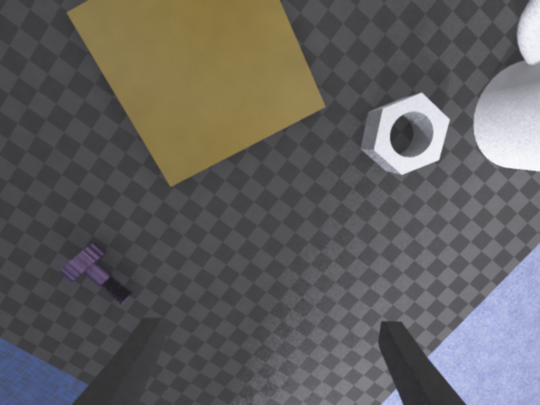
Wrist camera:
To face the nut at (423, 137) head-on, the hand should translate 9 centimeters right and 6 centimeters up.
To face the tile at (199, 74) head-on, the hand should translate 4 centimeters left and 9 centimeters up.
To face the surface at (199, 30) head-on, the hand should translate 4 centimeters left and 11 centimeters up.
